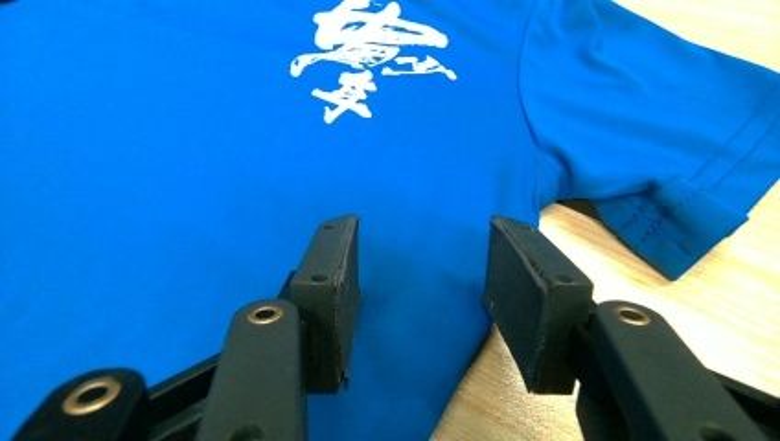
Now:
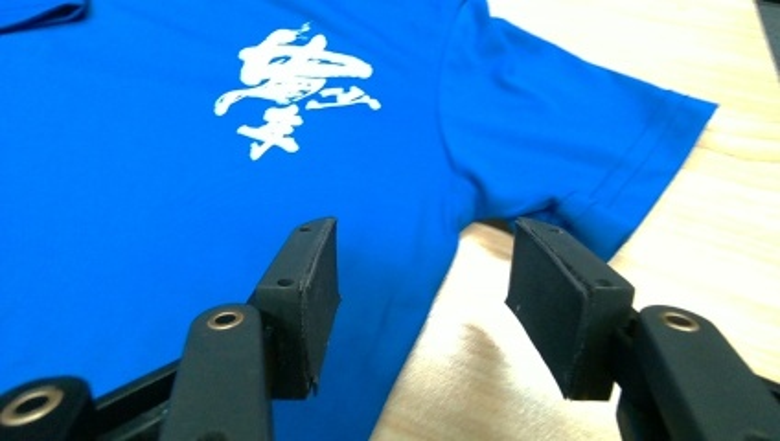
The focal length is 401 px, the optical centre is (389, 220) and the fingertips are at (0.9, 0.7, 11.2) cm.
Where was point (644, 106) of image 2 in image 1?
[754, 91]
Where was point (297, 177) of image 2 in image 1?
[367, 145]
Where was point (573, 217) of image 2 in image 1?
[674, 203]
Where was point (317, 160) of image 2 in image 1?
[389, 129]
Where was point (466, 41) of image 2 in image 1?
[551, 14]
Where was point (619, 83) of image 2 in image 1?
[723, 65]
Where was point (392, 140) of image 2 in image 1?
[469, 112]
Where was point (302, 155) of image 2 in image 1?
[374, 122]
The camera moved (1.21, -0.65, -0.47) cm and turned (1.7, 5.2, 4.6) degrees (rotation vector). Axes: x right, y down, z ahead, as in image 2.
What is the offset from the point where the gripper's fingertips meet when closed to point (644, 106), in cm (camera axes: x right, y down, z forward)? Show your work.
Match in image 1: (754, 91)
Lens distortion: small
With the camera's turn undone = (754, 91) rotated by (-1.7, -5.2, -4.6) degrees = (680, 88)
Parallax in x = 680 - 644 = 36 px
Pixels from centre = 680 - 389 = 291 px
Depth = (focal length * move right - pixels from centre * move ahead) / parallax = (401 * 1.21 - 291 * (-0.47)) / 36 = (485.21 - (-136.77)) / 36 = 621.98 / 36 = 17.3 cm
Right of the camera = (x - centre x) * depth / focal length = (644 - 389) * 17.3 / 401 = 11.0 cm
Down from the camera = (y - centre y) * depth / focal length = (106 - 220) * 17.3 / 401 = -4.9 cm
From the fingertips = (right, down, depth) - fingertips = (11.0, -4.9, 17.3) - (0.9, 0.7, 11.2) = (10.1, -5.6, 6.1) cm
Between the fingers? no
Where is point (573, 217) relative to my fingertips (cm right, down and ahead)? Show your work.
Match in image 1: (674, 203)
Lens distortion: small
With the camera's turn undone = (674, 203) rotated by (-1.7, -5.2, -4.6) degrees = (620, 195)
Parallax in x = 620 - 573 = 47 px
Pixels from centre = 620 - 389 = 231 px
Depth = (focal length * move right - pixels from centre * move ahead) / parallax = (401 * 1.21 - 231 * (-0.47)) / 47 = (485.21 - (-108.57)) / 47 = 593.78 / 47 = 12.6 cm
Right of the camera = (x - centre x) * depth / focal length = (573 - 389) * 12.6 / 401 = 5.8 cm
Down from the camera = (y - centre y) * depth / focal length = (217 - 220) * 12.6 / 401 = -0.1 cm
From the fingertips = (right, down, depth) - fingertips = (5.8, -0.1, 12.6) - (0.9, 0.7, 11.2) = (4.9, -0.8, 1.4) cm
Between the fingers? no
